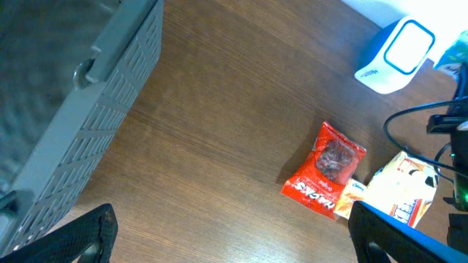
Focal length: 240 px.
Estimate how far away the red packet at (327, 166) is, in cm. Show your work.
Actual size ~ 15.9 cm
Opposite edges: (306, 206), (344, 135)
Size in pixels = sqrt((344 - 306)**2 + (206 - 135)**2) = 81 px
Distance from the camera = focal length * actual size / size in pixels = 240 * 15.9 / 81 = 47.1 cm
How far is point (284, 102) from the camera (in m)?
0.476
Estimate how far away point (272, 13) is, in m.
0.479
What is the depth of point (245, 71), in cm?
46.2
